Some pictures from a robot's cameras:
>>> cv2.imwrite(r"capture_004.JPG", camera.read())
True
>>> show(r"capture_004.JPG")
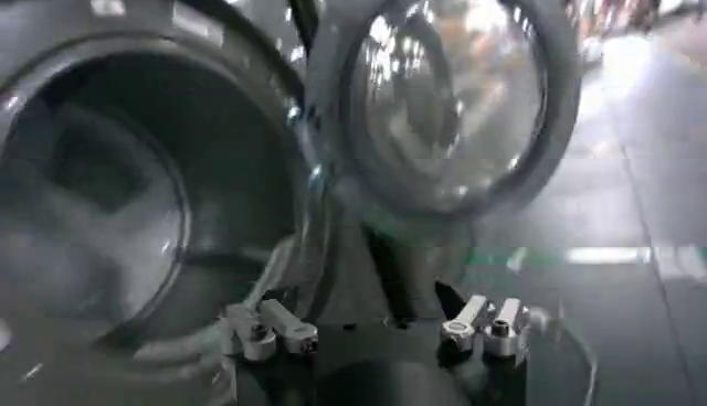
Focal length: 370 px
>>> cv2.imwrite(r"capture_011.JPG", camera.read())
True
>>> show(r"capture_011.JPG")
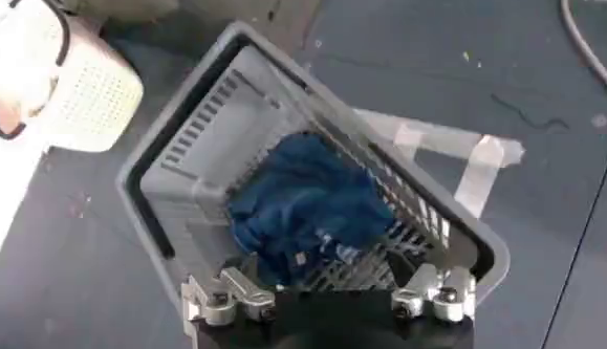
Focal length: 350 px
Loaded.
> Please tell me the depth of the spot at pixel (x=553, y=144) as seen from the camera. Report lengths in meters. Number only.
0.467
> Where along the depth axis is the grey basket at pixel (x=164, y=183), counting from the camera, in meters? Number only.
0.531
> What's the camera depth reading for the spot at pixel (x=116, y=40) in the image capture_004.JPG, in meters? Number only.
0.432
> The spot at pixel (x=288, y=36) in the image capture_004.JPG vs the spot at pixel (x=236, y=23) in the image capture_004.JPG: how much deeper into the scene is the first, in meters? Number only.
0.096
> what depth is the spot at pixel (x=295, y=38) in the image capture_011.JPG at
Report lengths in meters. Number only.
0.685
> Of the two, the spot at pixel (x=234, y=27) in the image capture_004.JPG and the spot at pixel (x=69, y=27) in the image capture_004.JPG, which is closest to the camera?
spot at pixel (x=69, y=27) in the image capture_004.JPG
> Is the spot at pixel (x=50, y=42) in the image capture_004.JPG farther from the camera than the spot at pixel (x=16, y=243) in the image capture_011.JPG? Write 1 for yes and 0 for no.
0
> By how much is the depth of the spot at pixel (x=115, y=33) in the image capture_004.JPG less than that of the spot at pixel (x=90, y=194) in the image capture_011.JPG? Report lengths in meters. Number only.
0.436
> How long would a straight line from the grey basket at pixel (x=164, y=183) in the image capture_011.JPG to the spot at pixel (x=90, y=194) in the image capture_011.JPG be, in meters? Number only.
0.462
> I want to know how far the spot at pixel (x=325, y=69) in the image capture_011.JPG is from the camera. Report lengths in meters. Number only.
0.666
